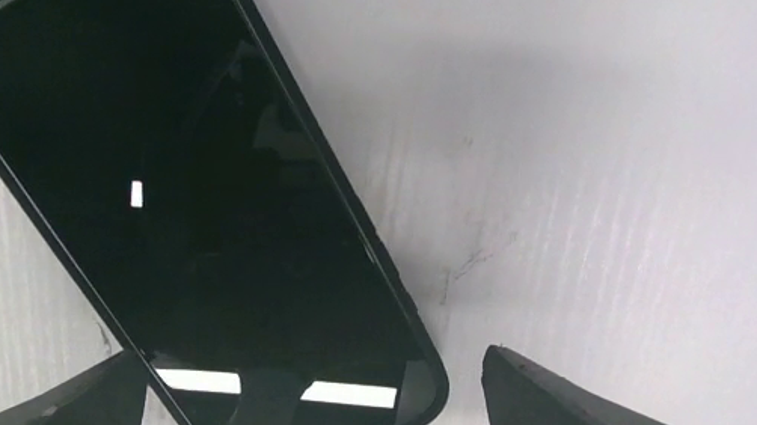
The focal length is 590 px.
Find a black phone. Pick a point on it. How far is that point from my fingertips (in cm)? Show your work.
Where the fingertips would meet: at (310, 352), depth ≈ 14.9 cm
Black phone: at (121, 83), depth ≈ 15.0 cm
Forward = object depth - fingertip depth = 15.0 - 14.9 = 0.1 cm
Right of the fingertips ≈ -4.8 cm
Down from the fingertips ≈ -6.8 cm
Straight-line distance = √(forward² + right² + down²) = √(0.1² + (-4.8)² + (-6.8)²) = 8.3 cm
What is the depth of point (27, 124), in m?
0.153
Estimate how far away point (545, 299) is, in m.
0.173
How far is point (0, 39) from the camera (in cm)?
14.7
